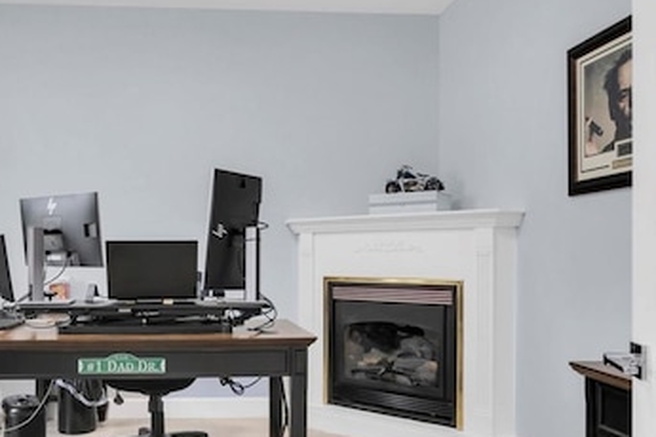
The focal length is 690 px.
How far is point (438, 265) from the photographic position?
3.90m

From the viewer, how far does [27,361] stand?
2.26m

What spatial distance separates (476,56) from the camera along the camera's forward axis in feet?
14.0

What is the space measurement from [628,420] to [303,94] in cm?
328

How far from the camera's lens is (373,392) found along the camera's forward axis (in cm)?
410

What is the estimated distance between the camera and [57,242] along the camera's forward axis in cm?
292

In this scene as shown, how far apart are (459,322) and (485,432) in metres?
0.58

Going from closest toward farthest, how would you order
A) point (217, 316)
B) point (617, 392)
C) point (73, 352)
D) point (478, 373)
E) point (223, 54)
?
point (617, 392)
point (73, 352)
point (217, 316)
point (478, 373)
point (223, 54)

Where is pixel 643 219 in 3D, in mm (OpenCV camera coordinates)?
(477, 5, 1134)

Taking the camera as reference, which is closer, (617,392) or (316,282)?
(617,392)

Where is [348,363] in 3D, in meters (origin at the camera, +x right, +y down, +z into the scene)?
(0.12, 0.90, 4.25)

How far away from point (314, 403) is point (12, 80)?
113 inches

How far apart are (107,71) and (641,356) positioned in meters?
4.02

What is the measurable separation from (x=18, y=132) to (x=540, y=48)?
3.14 meters

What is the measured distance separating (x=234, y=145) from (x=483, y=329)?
198 centimetres

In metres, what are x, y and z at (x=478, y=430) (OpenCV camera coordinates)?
(0.77, 1.11, 3.67)

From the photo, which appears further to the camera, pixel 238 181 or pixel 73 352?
pixel 238 181

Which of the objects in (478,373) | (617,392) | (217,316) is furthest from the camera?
(478,373)

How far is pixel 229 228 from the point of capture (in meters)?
2.80

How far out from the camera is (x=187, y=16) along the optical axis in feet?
14.9

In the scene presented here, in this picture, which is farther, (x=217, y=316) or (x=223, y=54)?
(x=223, y=54)

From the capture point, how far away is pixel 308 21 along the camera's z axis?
4.70 m

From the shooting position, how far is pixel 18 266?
4.27 metres
